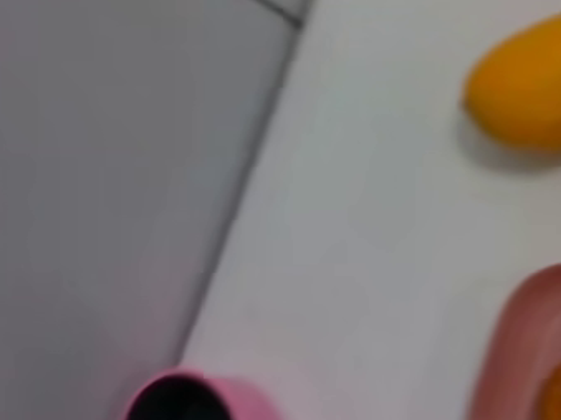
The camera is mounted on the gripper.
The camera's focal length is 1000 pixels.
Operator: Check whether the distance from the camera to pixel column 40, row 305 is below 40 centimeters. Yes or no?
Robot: No.
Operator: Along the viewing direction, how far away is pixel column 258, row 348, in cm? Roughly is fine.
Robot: 60 centimeters.
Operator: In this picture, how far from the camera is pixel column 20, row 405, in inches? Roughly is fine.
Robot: 22 inches.
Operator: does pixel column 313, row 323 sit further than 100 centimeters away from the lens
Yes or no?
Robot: No.
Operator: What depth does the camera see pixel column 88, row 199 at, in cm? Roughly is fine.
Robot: 55 centimeters.
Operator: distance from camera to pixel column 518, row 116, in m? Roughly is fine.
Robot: 0.47 meters.
